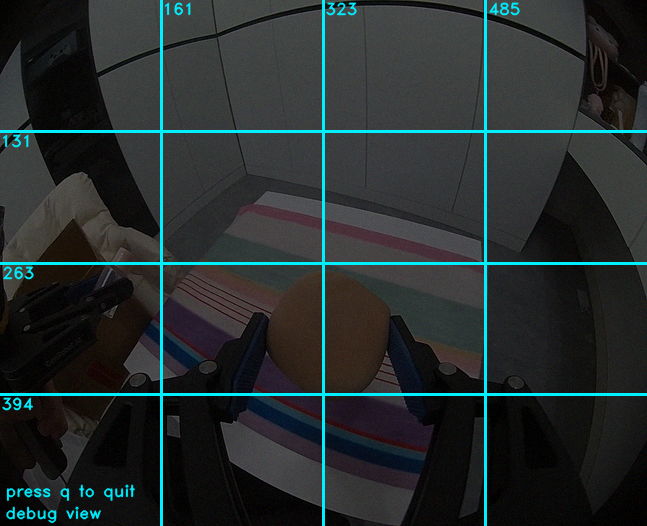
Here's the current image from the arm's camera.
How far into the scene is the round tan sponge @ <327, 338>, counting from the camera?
10 cm
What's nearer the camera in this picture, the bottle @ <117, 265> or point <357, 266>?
The bottle @ <117, 265>
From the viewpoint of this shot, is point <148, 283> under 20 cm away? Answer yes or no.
No
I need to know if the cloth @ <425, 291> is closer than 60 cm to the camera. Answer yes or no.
Yes
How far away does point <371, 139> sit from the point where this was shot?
107 cm
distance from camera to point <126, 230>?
46 cm
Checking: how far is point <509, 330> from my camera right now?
75 cm
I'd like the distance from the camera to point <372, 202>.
132 cm
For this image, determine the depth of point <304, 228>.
52 cm
